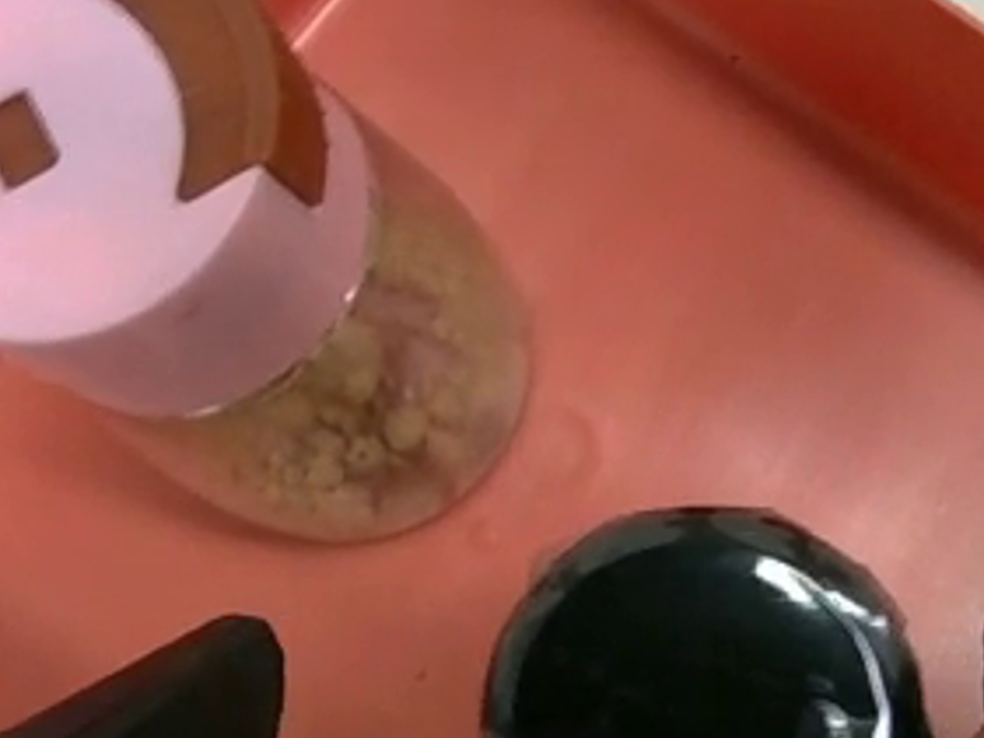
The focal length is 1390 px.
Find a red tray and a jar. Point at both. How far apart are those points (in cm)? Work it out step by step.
Red tray: at (856, 278), depth ≈ 23.8 cm
Jar: at (92, 169), depth ≈ 13.5 cm
Gap across the image ≈ 8.8 cm
Depth gap = 23.8 - 13.5 = 10.3 cm
Straight-line distance = √(gap across the image² + depth gap²) = √(8.8² + 10.3²) = 13.5 cm
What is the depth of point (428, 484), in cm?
22.1
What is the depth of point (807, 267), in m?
0.238
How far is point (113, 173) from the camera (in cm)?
13.4
